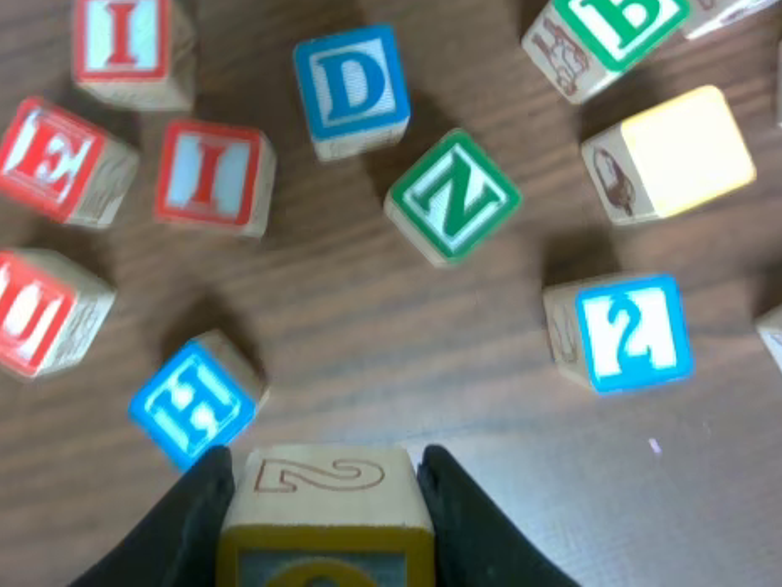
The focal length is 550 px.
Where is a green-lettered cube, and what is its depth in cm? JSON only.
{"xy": [453, 199], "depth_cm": 16.1}
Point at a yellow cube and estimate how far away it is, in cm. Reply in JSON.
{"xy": [670, 160], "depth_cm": 15.7}
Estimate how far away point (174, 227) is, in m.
0.196
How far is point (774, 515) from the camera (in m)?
0.187
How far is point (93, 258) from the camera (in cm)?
19.9
